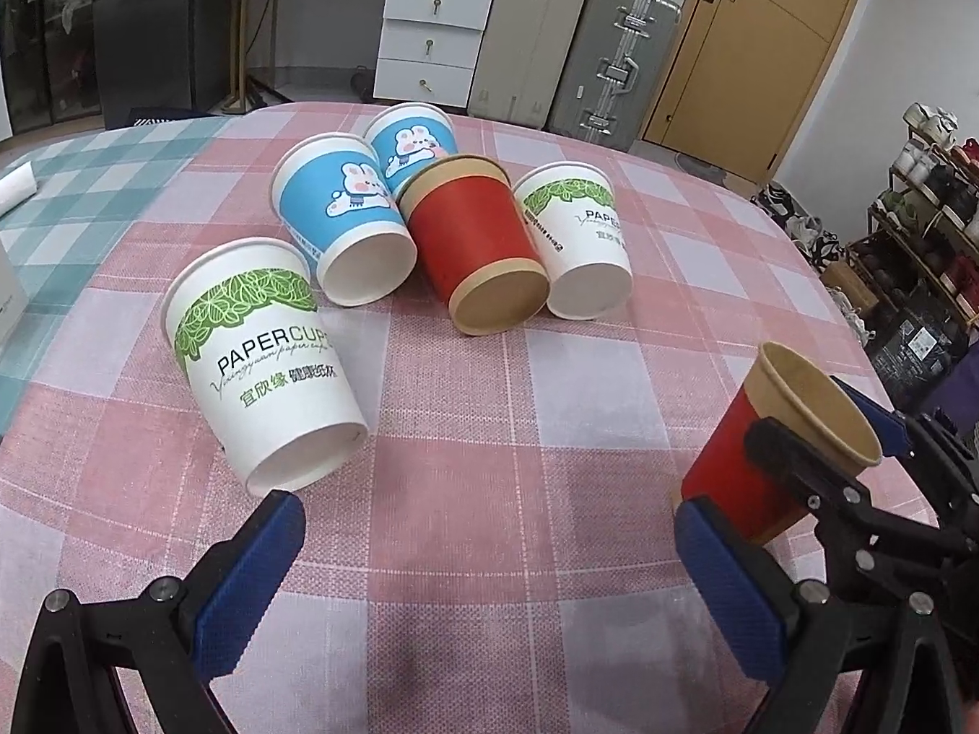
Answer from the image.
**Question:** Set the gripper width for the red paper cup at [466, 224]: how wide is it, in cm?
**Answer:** approx. 5.8cm

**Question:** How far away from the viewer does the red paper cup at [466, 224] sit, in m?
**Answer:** approx. 0.222m

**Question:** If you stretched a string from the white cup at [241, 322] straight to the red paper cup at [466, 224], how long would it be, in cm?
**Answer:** approx. 12.5cm

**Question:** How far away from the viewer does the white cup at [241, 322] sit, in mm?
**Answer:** approx. 142mm

